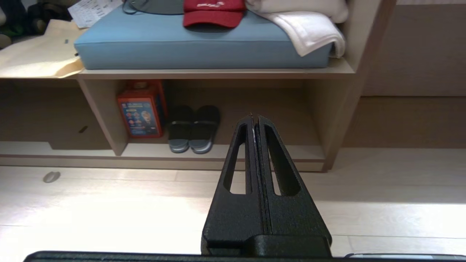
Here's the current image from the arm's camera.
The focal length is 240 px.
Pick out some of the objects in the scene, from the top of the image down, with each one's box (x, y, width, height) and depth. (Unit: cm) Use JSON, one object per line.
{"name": "blue cushion", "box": [75, 8, 257, 62], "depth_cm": 63.8}
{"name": "white blanket", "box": [256, 12, 89, 46], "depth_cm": 60.6}
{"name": "red box", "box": [117, 80, 51, 58], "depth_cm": 87.5}
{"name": "black slide sandal", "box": [189, 106, 32, 48], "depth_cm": 98.8}
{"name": "black slide sandal", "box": [168, 106, 26, 47], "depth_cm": 100.9}

